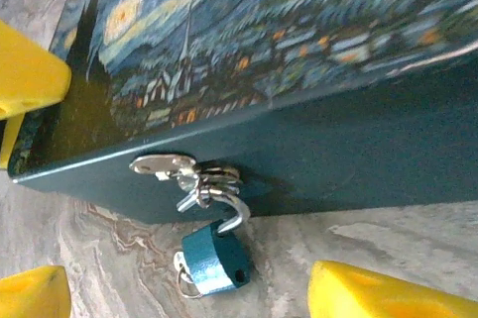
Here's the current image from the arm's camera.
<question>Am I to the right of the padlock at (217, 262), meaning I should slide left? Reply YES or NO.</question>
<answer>NO.</answer>
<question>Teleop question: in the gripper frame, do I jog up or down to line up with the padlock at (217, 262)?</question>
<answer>The gripper should go down.</answer>
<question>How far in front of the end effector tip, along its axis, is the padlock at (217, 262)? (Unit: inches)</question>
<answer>1.5 inches ahead.</answer>
